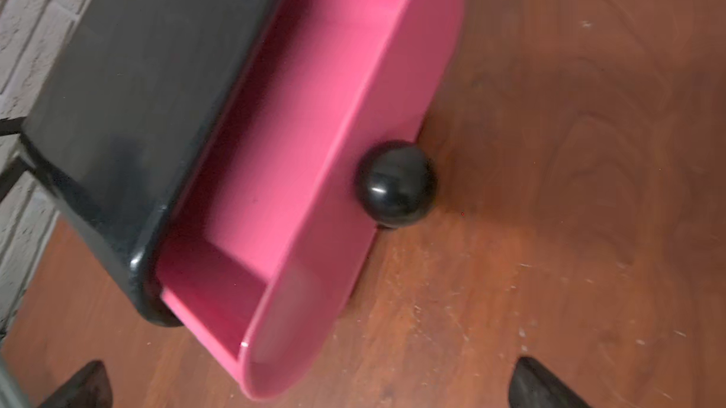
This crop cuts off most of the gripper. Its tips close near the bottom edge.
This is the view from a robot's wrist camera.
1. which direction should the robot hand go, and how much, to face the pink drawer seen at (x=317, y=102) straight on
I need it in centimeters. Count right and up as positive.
0.1, 2.2
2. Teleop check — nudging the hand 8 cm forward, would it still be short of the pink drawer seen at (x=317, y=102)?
yes
